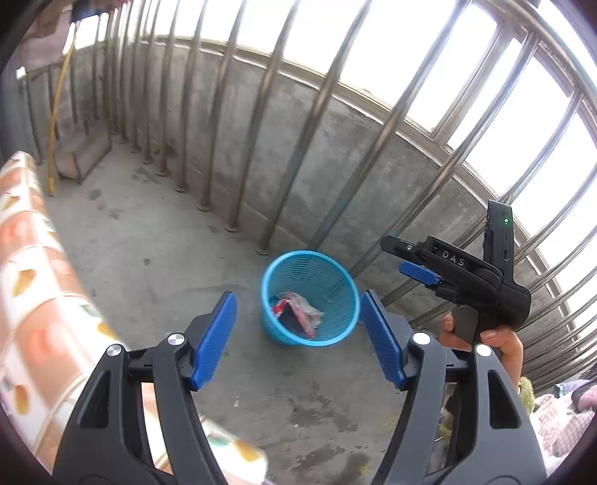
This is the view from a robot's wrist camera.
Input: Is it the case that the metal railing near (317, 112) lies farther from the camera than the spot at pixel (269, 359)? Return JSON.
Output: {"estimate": false}
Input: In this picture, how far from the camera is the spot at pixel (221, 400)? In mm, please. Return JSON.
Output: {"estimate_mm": 473}
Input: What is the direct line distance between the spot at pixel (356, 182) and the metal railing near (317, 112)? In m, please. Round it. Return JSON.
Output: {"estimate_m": 0.17}
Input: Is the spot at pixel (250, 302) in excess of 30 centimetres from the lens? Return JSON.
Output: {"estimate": true}
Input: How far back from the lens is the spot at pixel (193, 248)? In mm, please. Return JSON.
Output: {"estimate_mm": 724}
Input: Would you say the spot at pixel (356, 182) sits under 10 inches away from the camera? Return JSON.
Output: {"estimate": false}
